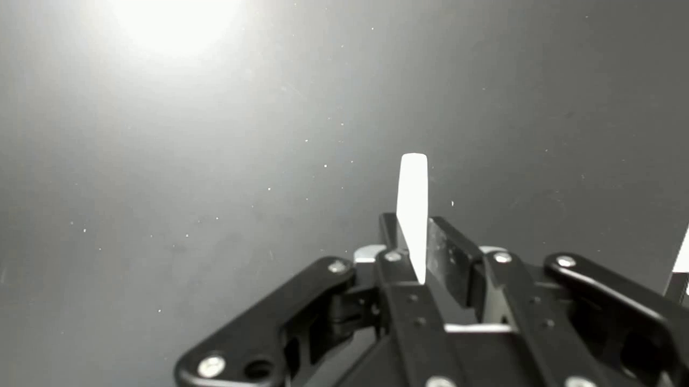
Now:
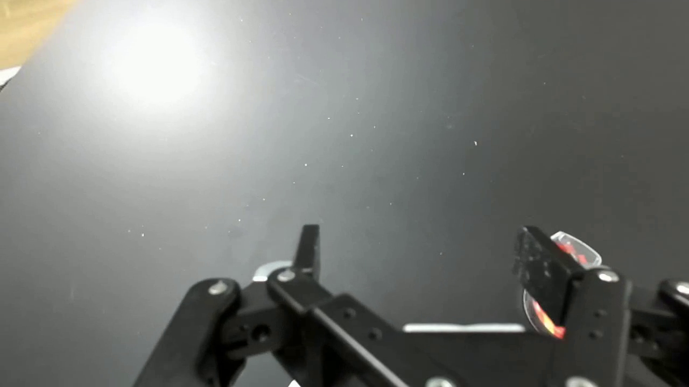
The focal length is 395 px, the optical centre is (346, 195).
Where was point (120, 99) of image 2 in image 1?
[87, 70]
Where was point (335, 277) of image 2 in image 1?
hidden
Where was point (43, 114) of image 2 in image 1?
[2, 69]
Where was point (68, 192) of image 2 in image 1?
[14, 166]
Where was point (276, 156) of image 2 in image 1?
[241, 173]
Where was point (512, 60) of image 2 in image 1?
[521, 115]
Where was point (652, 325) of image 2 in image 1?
on the gripper
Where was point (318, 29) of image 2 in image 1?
[321, 31]
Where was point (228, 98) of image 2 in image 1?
[204, 94]
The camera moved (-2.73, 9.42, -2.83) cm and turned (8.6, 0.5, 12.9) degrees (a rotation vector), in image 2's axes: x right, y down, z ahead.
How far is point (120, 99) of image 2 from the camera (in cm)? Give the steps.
In image 1: (87, 70)
Lens distortion: small
Corrected for the turn = (87, 70) rotated by (-8.6, -0.5, -12.9) degrees = (74, 191)
Parallax in y = 191 − 99 = 92 px
Pixels from centre = 191 − 195 = -4 px
Depth = (focal length × move down − pixels from centre × move ahead) / parallax = (395 × 9.42 − (-4) × (-2.83)) / 92 = (3720.9 − 11.32) / 92 = 3709.58 / 92 = 40.3 cm
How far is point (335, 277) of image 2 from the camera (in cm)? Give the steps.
In image 1: hidden, so can't triangulate
Depth ≈ 34.4 cm
